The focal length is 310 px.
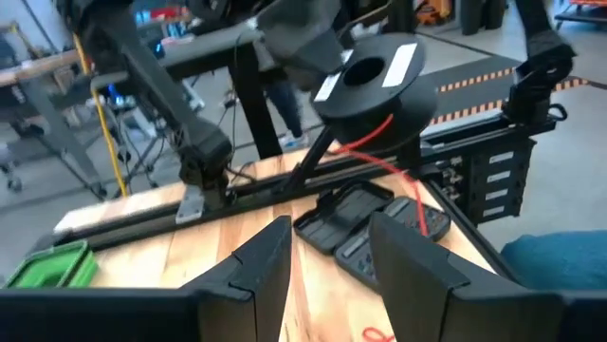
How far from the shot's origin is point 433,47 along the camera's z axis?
3.636 metres

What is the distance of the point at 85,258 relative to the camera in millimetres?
505

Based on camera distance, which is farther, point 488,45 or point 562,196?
point 488,45

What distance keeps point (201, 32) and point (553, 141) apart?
75.94 inches

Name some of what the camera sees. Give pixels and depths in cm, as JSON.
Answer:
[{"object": "black reel", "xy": [374, 81], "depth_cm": 16.1}, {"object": "hub", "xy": [383, 136], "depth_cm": 17.2}]

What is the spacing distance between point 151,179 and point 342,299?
7.322ft

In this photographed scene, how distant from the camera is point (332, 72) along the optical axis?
0.184 meters

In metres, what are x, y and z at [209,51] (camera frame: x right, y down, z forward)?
(-0.253, -0.319, 0.800)

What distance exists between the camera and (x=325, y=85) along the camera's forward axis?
0.182m

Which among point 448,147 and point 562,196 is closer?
point 448,147

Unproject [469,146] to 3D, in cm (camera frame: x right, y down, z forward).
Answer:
(30.1, -5.0, 56.1)

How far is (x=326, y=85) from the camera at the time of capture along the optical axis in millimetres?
181

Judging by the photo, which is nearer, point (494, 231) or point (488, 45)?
point (494, 231)

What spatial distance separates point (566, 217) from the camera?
4.246 feet

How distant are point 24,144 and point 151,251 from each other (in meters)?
2.973

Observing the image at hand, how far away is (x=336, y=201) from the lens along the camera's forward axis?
0.530 m

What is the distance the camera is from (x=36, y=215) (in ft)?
7.532

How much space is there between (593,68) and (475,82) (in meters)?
0.827
